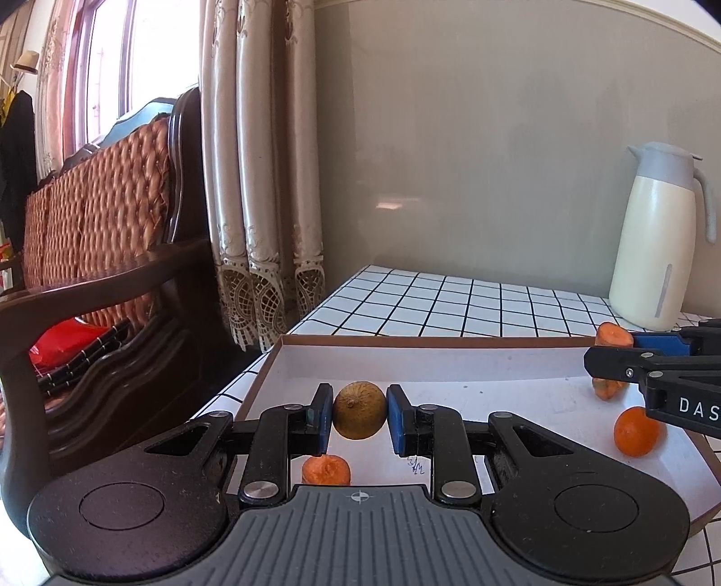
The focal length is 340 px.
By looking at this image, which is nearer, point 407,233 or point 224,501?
point 224,501

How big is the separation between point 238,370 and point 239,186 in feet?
1.278

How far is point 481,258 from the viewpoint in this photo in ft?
1.821

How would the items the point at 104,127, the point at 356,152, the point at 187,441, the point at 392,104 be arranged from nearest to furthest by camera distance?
the point at 187,441 < the point at 392,104 < the point at 356,152 < the point at 104,127

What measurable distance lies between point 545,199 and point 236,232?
52.0 centimetres

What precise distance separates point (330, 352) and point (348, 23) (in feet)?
1.963

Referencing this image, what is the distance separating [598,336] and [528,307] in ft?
0.947

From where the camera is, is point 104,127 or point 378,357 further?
point 104,127

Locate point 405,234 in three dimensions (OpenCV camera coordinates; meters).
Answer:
(0.081, -0.138, 0.589)

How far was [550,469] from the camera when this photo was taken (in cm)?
6.1

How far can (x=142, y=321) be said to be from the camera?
60.7 centimetres

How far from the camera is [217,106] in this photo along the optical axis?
450mm

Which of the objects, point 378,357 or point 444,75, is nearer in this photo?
point 378,357

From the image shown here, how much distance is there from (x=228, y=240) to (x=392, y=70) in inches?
16.35

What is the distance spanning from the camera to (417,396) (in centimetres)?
27.9

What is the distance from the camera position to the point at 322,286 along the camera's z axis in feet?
2.068

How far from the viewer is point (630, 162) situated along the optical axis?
382 mm

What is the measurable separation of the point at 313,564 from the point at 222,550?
0.015 meters

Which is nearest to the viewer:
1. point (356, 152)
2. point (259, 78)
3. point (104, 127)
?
point (259, 78)

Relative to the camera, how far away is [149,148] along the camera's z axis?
558mm

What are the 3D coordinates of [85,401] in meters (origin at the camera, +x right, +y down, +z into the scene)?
(-0.469, 0.154, 0.419)

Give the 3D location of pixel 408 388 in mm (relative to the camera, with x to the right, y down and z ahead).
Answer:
(43, 67, 289)

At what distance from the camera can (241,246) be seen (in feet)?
1.788
